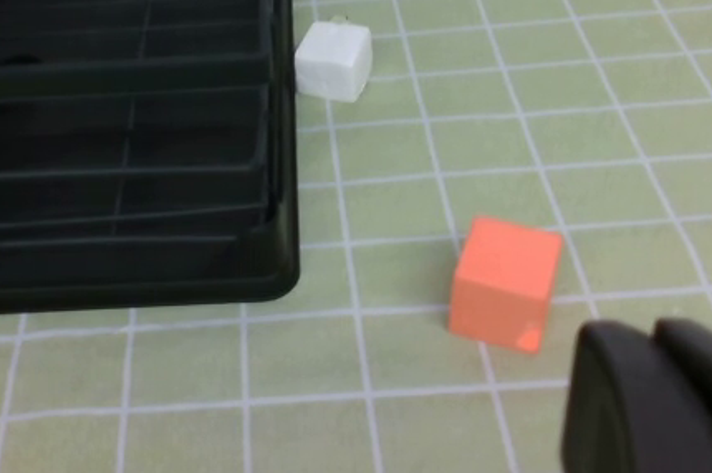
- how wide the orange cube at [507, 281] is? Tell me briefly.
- That'd be about 3.9 cm.
